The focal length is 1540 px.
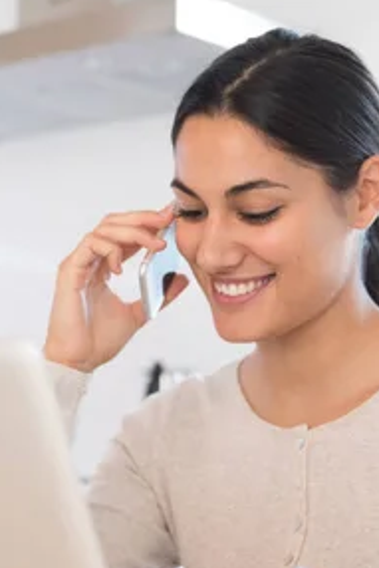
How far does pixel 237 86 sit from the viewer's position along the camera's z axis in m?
1.62

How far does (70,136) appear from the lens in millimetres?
3476

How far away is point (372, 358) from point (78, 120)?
183 centimetres

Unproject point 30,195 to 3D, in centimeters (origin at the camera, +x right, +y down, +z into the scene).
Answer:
(-36, -20, 357)

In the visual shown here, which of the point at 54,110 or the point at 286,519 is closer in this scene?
the point at 286,519

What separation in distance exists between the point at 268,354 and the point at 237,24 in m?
1.22

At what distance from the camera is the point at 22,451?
86cm

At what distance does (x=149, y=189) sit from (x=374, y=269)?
1.54 meters

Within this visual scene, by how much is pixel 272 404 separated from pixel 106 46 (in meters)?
1.28

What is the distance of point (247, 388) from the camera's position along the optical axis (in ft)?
5.71

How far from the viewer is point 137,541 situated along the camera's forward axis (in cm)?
174

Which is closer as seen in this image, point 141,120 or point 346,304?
point 346,304

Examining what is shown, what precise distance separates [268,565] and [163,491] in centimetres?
19

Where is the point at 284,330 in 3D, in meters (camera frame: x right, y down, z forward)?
(0.10, 0.05, 1.65)

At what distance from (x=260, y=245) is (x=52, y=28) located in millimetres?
1419

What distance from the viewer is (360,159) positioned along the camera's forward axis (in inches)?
65.6

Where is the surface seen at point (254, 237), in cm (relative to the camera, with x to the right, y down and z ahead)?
(7, -5, 160)

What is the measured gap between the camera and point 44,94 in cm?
319

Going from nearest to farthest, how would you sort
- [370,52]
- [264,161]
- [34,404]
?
[34,404] < [264,161] < [370,52]

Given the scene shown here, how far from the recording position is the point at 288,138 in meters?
1.60

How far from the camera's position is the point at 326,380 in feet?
5.48

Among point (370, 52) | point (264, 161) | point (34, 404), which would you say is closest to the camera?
point (34, 404)

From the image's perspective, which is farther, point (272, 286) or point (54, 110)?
point (54, 110)
